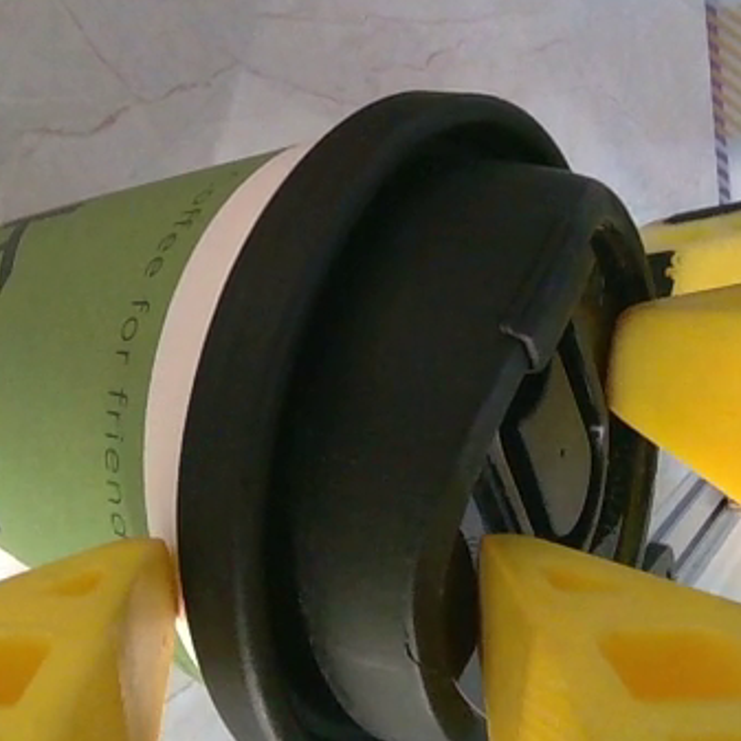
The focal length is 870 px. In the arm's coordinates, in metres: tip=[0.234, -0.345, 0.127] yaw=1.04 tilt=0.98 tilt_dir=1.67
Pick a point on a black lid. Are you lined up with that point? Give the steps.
Black lid: pixel (368, 385)
Where the gripper would land if lowered straight down: (22, 504)
Offset right in the image ≈ -0.006 m (measured parallel to the ground, though from here the point appears right of the landing spot)
Offset up in the image ≈ 0.022 m
Image right, in the arm's axes = (cos(yaw), sin(yaw)) = (cos(1.04), sin(1.04)) = (0.506, 0.862)
Image up, in the arm's axes = (-sin(yaw), cos(yaw)) = (-0.862, 0.506)
Move = offset right × image right + offset up × image up = -0.006 × (0.506, 0.862) + 0.022 × (-0.862, 0.506) = (-0.022, 0.006) m
Target = tip + move = (0.234, -0.345) + (-0.022, 0.006) = (0.212, -0.339) m
Distance to move = √((-0.022)² + 0.006²) = 0.023 m
Lined up (within 0.02 m)? 0.023 ≥ 0.02, so no
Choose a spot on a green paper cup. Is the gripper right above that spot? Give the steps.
Green paper cup: pixel (60, 363)
Where the gripper would land if lowered straight down: (22, 504)
Offset right in the image ≈ -0.007 m (measured parallel to the ground, though from here the point appears right of the landing spot)
Offset up in the image ≈ 0.022 m
Image right, in the arm's axes = (cos(yaw), sin(yaw)) = (cos(1.04), sin(1.04)) = (0.506, 0.862)
Image up, in the arm's axes = (-sin(yaw), cos(yaw)) = (-0.862, 0.506)
Move = offset right × image right + offset up × image up = -0.007 × (0.506, 0.862) + 0.022 × (-0.862, 0.506) = (-0.023, 0.005) m
Target = tip + move = (0.234, -0.345) + (-0.023, 0.005) = (0.211, -0.340) m
Distance to move = √((-0.023)² + 0.005²) = 0.024 m
Lined up (within 0.02 m)? 0.024 ≥ 0.02, so no
